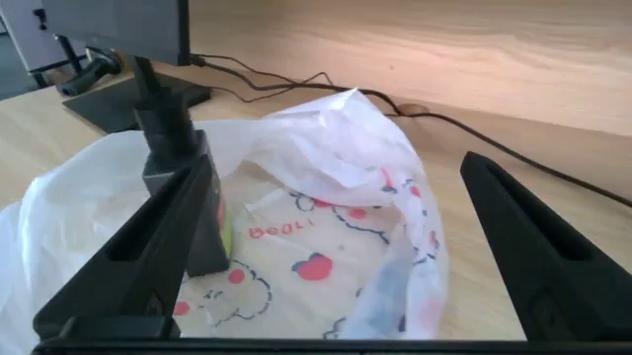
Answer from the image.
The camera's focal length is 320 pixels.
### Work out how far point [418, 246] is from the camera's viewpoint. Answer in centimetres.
25.8 cm.

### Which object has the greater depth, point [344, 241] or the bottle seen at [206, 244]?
Point [344, 241].

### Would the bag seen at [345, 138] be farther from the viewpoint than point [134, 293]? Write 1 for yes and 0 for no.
1

